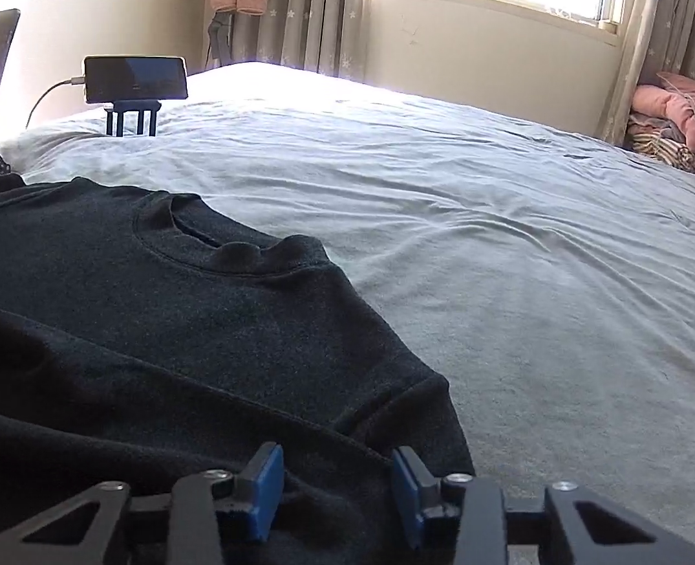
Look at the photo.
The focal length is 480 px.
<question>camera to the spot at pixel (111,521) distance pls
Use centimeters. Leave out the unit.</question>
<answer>6.8</answer>
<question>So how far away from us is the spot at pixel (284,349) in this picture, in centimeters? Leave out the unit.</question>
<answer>22.4</answer>
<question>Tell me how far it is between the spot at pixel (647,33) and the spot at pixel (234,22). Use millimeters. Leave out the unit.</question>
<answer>1920</answer>
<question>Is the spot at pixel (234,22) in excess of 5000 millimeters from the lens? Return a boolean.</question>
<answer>False</answer>
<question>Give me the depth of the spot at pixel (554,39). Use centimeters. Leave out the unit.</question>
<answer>195.1</answer>
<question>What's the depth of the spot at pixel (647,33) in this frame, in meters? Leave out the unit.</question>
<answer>1.681</answer>
